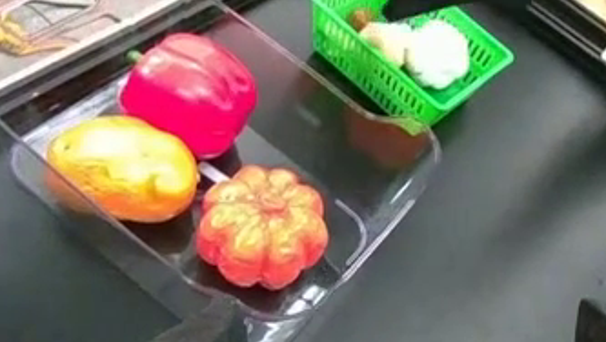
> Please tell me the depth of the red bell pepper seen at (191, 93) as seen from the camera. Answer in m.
0.393 m
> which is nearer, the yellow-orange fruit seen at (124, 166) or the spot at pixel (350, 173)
the yellow-orange fruit seen at (124, 166)
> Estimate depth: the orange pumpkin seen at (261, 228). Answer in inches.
13.9 in
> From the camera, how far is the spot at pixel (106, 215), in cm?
32.9 cm
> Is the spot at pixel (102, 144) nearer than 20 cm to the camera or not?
no
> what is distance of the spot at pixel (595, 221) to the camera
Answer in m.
0.494 m
